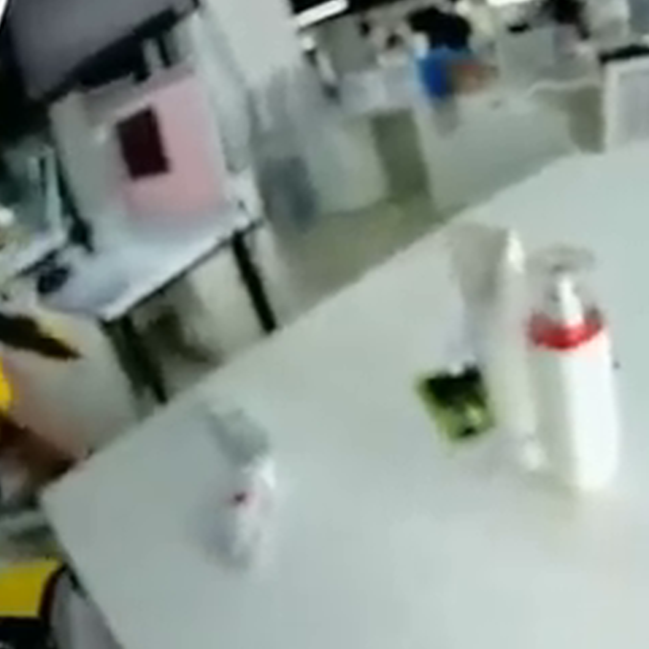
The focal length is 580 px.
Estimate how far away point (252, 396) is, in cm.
60.8
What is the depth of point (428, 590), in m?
0.33
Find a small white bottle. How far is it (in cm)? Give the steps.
Position in the image: (577, 415)
Opposite edges: (530, 376), (613, 367)
Size in the image = √((613 − 530)² + (376 − 367)²) = 83 px
Real size ≈ 5.1 cm
Distance = focal length × real size ÷ size in the image = 580 × 5.1 ÷ 83 = 35.6 cm
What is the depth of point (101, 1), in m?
0.63
